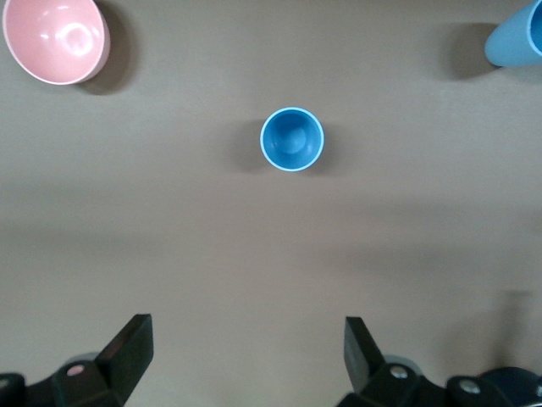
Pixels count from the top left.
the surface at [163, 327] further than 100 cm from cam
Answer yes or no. No
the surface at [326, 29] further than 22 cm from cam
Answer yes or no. Yes
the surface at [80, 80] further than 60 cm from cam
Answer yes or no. No
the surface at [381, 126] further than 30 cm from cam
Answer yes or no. Yes
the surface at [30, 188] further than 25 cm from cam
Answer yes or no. Yes
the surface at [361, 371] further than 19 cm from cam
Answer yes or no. No
